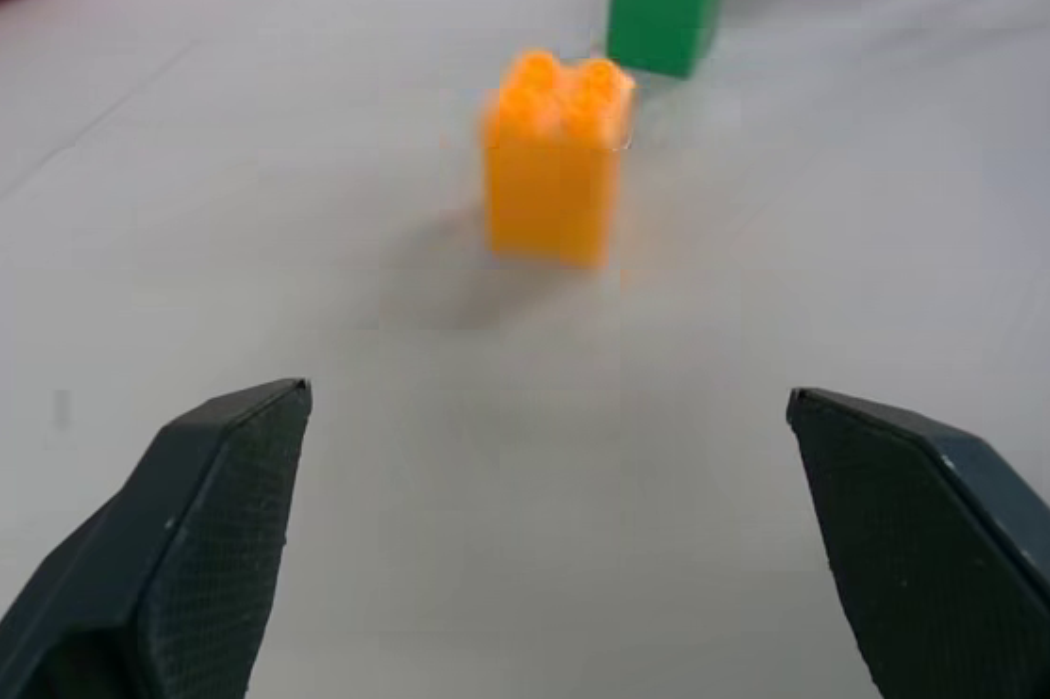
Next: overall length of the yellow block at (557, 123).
47 millimetres
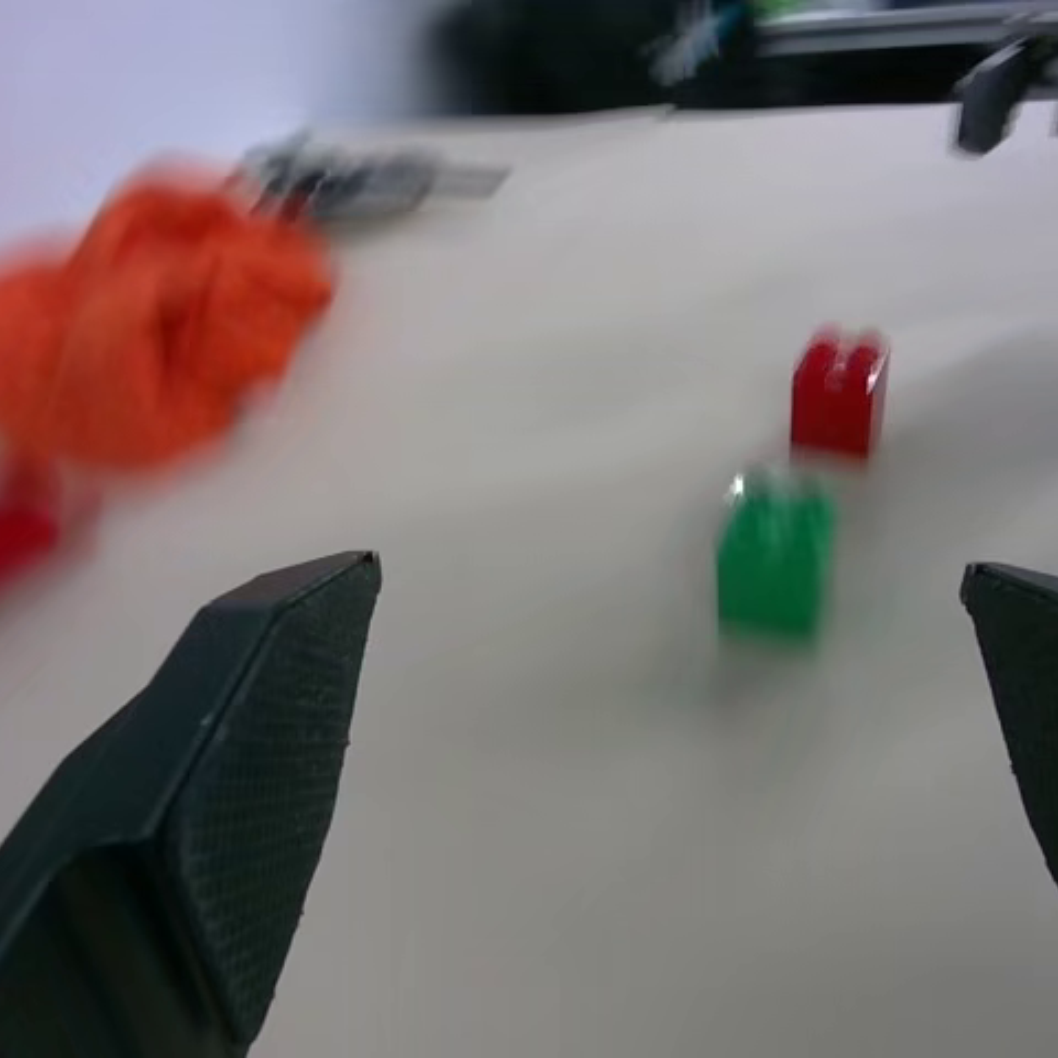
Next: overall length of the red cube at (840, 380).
49 millimetres
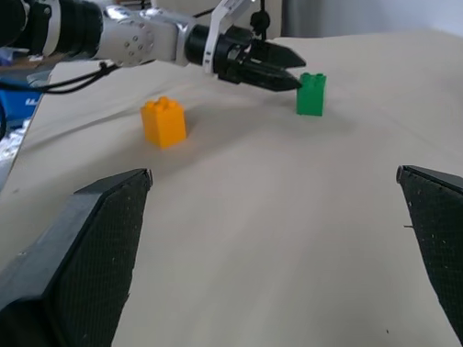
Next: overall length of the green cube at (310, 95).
48 millimetres
